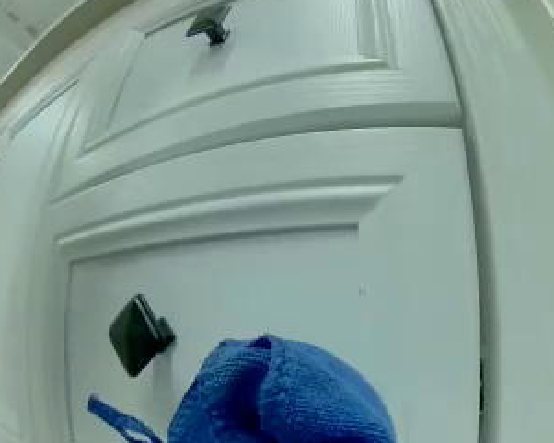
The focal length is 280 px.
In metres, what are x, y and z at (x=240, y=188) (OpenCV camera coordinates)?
(-0.017, -0.015, 0.135)

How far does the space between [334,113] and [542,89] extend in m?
0.10

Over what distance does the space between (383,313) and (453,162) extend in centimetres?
6.9

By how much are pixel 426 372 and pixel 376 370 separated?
0.02 metres

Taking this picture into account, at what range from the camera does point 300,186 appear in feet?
0.40

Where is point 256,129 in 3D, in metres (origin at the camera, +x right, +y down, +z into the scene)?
(-0.011, -0.047, 0.151)

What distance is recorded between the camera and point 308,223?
0.12 m

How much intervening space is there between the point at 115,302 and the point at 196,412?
96 mm

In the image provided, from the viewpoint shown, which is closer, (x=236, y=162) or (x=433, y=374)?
(x=433, y=374)

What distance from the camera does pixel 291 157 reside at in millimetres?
131

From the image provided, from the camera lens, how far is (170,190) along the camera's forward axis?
15.4 cm

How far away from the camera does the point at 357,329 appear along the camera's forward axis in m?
0.10

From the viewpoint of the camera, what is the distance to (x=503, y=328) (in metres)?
0.07

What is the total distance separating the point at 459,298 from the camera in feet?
0.27

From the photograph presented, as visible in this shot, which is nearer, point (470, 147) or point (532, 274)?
point (532, 274)

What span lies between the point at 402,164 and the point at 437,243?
3.7 centimetres

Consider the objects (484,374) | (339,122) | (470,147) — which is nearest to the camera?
(484,374)

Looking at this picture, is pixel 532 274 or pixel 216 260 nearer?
pixel 532 274

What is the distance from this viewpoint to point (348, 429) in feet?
0.22

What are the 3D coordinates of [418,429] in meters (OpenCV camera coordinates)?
(0.049, 0.074, 0.071)

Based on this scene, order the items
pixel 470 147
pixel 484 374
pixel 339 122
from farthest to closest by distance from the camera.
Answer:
pixel 339 122 > pixel 470 147 > pixel 484 374

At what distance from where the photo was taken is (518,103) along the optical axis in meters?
0.10

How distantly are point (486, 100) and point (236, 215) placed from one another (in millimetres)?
126
